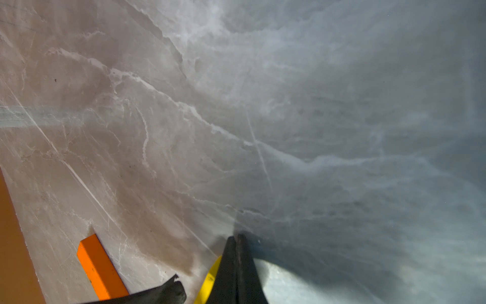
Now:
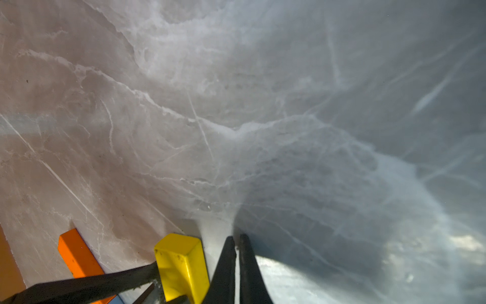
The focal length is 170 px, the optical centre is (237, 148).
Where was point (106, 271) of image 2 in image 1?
[127, 284]
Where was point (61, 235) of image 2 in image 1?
[82, 241]
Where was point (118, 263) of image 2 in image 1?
[141, 278]
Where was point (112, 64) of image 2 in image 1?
[154, 71]
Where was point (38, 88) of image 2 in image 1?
[66, 88]
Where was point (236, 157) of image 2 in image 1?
[302, 193]
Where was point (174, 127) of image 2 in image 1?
[225, 148]
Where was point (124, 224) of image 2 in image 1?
[151, 240]
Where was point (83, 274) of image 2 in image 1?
[103, 285]
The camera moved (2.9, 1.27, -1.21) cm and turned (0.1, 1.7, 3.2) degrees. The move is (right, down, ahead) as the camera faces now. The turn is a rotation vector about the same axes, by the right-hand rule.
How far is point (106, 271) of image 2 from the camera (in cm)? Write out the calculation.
Match in image 1: (127, 284)
Lens distortion: small, but non-square pixels can throw off triangulation
Depth by eye ≈ 18.6 cm
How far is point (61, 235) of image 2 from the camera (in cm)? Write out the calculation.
Match in image 1: (82, 241)
Lens distortion: small, but non-square pixels can throw off triangulation
Depth by eye ≈ 19.1 cm
